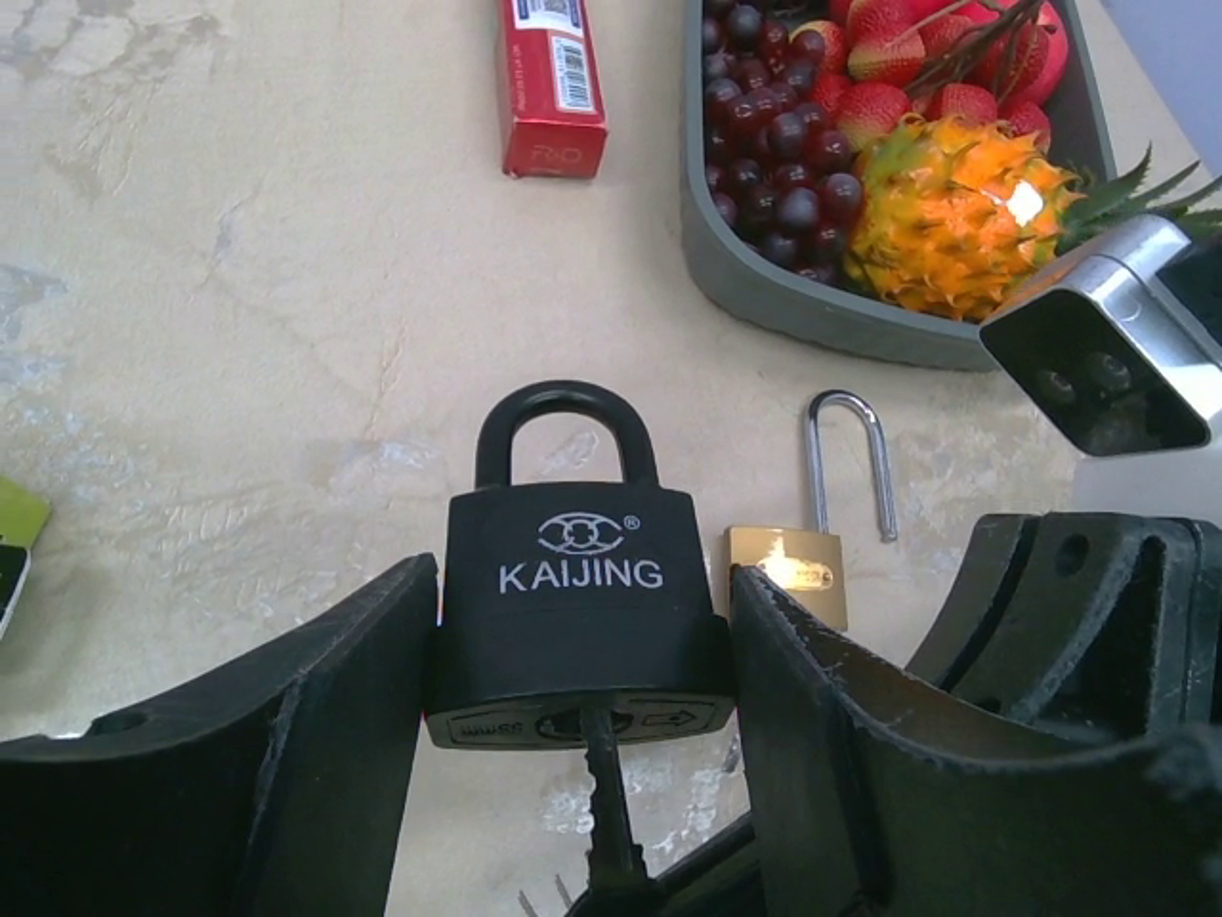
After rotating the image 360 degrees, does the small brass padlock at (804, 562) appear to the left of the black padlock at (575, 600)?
No.

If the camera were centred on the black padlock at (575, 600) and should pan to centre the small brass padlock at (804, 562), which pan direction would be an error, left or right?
Left.

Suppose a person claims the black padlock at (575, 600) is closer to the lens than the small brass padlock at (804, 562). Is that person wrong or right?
Right.

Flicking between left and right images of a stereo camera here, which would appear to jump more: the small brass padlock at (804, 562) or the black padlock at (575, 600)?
The black padlock.

